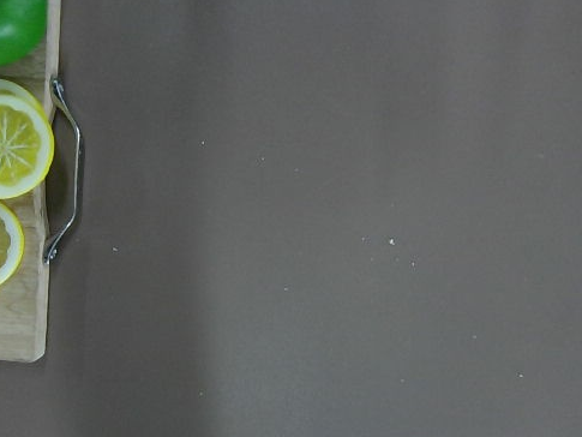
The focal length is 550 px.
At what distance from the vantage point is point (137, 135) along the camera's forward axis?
13.71 inches

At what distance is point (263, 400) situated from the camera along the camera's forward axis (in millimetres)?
360

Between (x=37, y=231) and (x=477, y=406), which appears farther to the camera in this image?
(x=477, y=406)

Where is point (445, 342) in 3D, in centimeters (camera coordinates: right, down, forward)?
(10.0, 8.1, 36.1)

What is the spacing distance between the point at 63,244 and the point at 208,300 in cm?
9.9

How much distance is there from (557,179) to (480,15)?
0.114m

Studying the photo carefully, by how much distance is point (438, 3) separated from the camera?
1.144ft

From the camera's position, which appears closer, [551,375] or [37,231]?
[37,231]

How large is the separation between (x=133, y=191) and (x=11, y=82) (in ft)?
0.307

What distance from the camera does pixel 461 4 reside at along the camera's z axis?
0.349 metres

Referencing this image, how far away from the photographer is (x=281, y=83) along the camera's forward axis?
0.349 meters

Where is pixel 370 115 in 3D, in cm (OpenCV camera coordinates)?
(5.0, -6.4, 35.1)

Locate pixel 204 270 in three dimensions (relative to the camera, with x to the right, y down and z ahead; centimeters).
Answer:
(-5.6, 3.4, 35.4)

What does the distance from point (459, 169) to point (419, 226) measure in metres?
0.043

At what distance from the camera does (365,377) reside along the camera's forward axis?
1.183 ft

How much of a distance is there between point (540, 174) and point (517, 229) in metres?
0.037

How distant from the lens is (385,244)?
356 millimetres

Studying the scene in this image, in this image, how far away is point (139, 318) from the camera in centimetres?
35.5

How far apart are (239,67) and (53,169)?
0.437 feet

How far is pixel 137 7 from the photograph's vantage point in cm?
34.4
